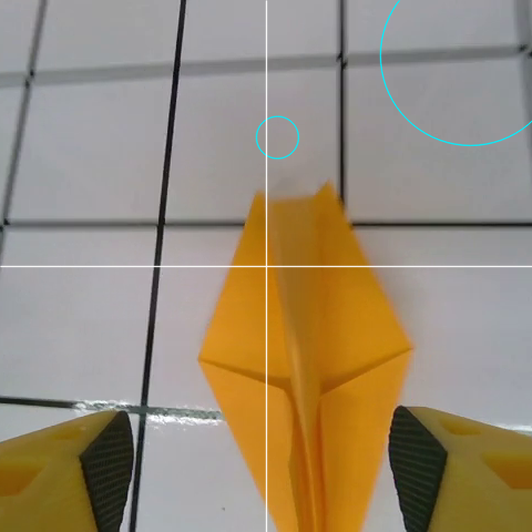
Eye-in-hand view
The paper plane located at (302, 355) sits 11 cm from the gripper's fingertips.
